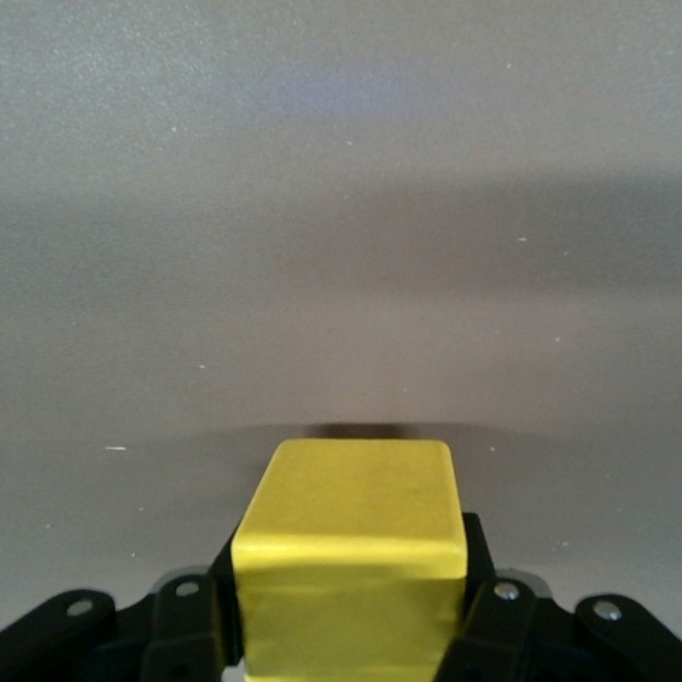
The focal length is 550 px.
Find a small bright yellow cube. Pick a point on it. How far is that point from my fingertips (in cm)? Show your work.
Where the fingertips would meet: pixel (365, 543), depth ≈ 16.4 cm
Small bright yellow cube: pixel (348, 547), depth ≈ 11.8 cm
Forward = object depth - fingertip depth = 11.8 - 16.4 = -4.6 cm
Right of the fingertips ≈ 0.0 cm
Down from the fingertips ≈ -1.6 cm
Straight-line distance = √(forward² + right² + down²) = √((-4.6)² + 0.0² + (-1.6)²) = 4.9 cm
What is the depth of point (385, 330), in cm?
16.8
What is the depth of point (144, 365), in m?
0.172
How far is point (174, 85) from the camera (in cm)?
14.4
